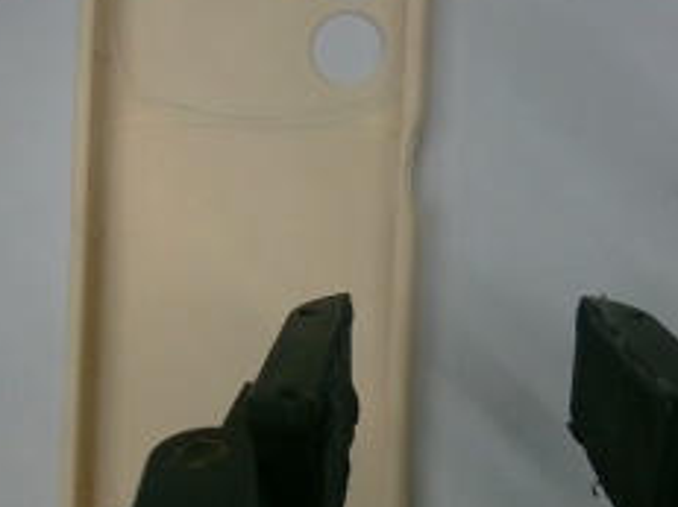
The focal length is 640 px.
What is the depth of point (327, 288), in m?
0.15
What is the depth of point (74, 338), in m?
0.16
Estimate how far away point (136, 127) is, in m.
0.16
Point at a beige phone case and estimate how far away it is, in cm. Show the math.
Position in the image: (245, 212)
Edge pixels: (76, 268), (413, 281)
Apparent size = √((413 − 76)² + (281 − 268)²) = 337 px
Physical size ≈ 8.3 cm
Depth = focal length × physical size ÷ apparent size = 640 × 8.3 ÷ 337 = 15.8 cm
